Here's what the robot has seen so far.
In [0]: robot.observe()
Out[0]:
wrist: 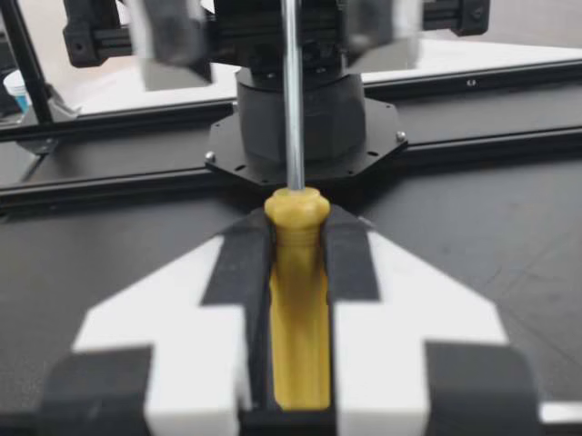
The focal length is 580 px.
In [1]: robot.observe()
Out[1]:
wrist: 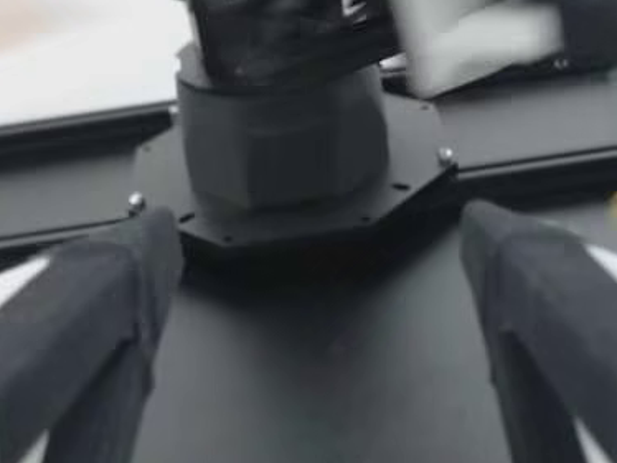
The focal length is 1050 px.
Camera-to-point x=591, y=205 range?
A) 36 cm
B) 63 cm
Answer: B)
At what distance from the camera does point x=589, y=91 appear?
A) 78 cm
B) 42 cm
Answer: A)
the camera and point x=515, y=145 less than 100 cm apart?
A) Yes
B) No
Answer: A)
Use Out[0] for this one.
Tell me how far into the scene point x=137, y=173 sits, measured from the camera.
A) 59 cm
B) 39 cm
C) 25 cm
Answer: A)
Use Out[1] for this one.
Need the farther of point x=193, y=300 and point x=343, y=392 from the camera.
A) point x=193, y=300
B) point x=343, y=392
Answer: A)
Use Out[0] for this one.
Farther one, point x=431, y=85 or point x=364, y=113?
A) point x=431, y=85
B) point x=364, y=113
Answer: A)
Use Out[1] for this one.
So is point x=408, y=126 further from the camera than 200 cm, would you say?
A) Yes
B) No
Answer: B)
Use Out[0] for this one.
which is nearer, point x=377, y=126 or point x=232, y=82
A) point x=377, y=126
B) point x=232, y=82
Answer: A)
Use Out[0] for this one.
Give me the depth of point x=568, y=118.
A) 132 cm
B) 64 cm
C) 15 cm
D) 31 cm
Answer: B)
